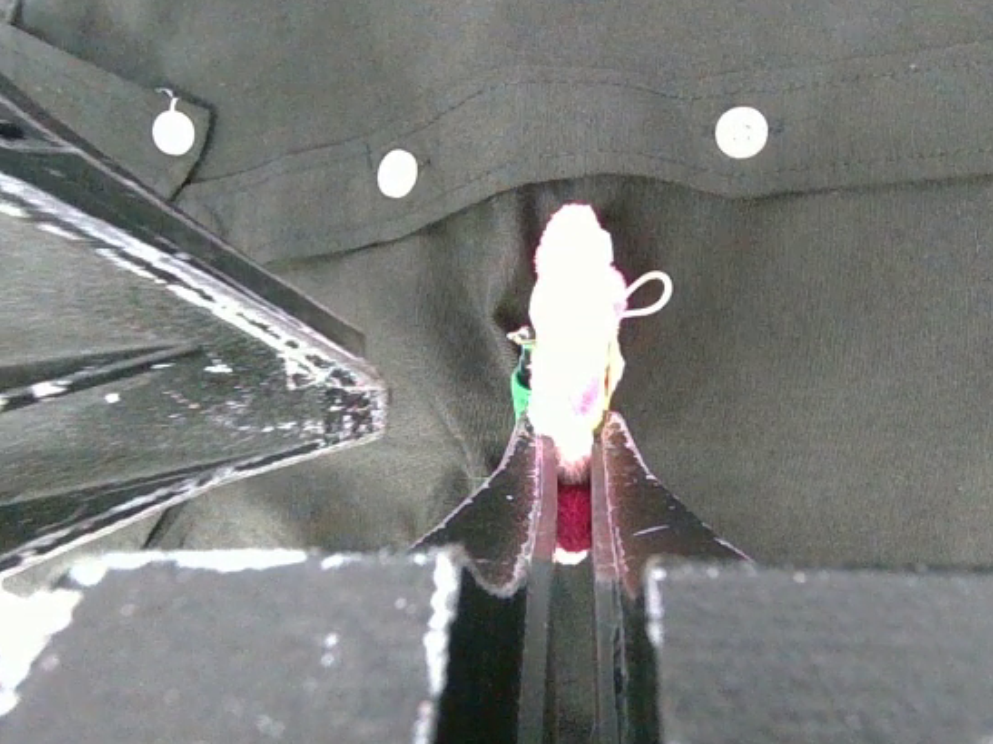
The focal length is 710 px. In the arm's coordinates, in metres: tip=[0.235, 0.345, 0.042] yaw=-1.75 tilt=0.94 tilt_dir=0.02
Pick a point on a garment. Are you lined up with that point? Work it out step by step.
Garment: at (895, 367)
Going straight down, the gripper lands at: (606, 420)
Offset right in the image ≈ 0.066 m
Offset up in the image ≈ 0.013 m
Image right, in the arm's axes = (cos(yaw), sin(yaw)) = (cos(-1.75), sin(-1.75)) = (-0.178, -0.984)
Image up, in the arm's axes = (-sin(yaw), cos(yaw)) = (0.984, -0.178)
Move = offset right × image right + offset up × image up = 0.066 × (-0.178, -0.984) + 0.013 × (0.984, -0.178) = (0.001, -0.067) m
Target = tip + move = (0.235, 0.345) + (0.001, -0.067) = (0.236, 0.278) m
Length of the move = √(0.001² + (-0.067)²) = 0.067 m
Lined up (within 0.02 m)? 0.067 ≥ 0.02, so no
